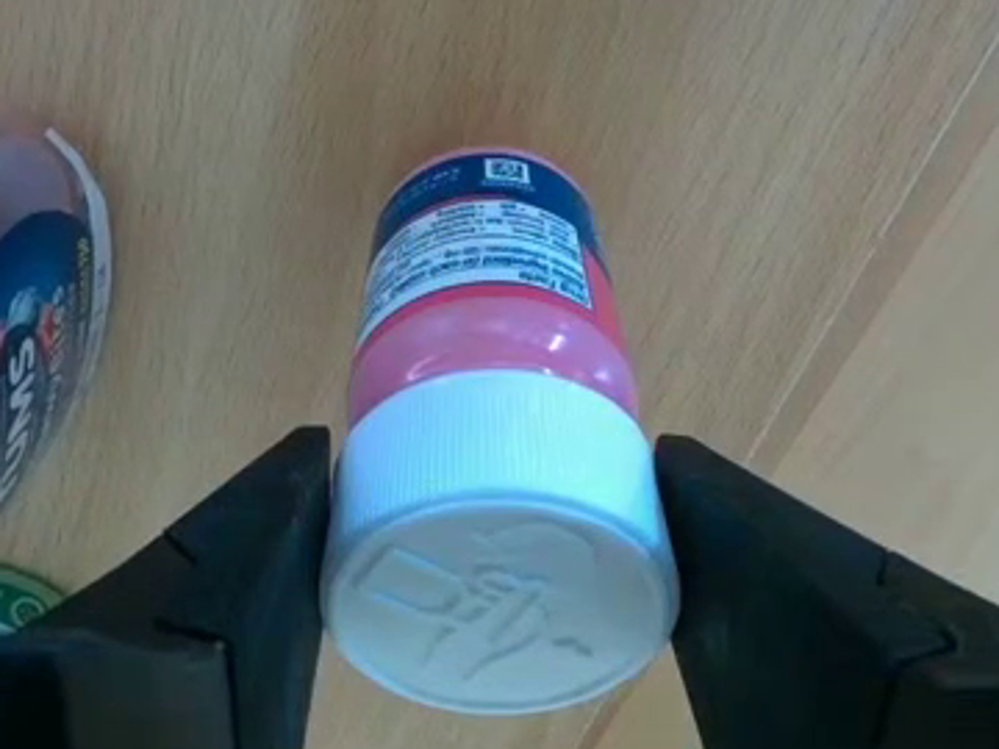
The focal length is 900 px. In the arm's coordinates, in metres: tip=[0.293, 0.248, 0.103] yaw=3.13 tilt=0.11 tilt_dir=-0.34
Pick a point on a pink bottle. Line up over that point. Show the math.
Pink bottle: pixel (492, 481)
Going straight down, the gripper lands at: (506, 475)
Gap right in the picture ≈ -0.001 m
Gap up in the picture ≈ 0.011 m
Picture right, in the arm's axes = (cos(yaw), sin(yaw)) = (cos(3.13), sin(3.13)) = (-1.000, 0.012)
Picture up, in the arm's axes = (-sin(yaw), cos(yaw)) = (-0.012, -1.000)
Move = gap right × picture right + gap up × picture up = -0.001 × (-1.000, 0.012) + 0.011 × (-0.012, -1.000) = (0.001, -0.011) m
Goal = tip + move = (0.293, 0.248) + (0.001, -0.011) = (0.294, 0.237) m
Distance to move = √(0.001² + (-0.011)²) = 0.011 m
Lined up to begin with (within 0.02 m)? 0.011 < 0.02, so yes
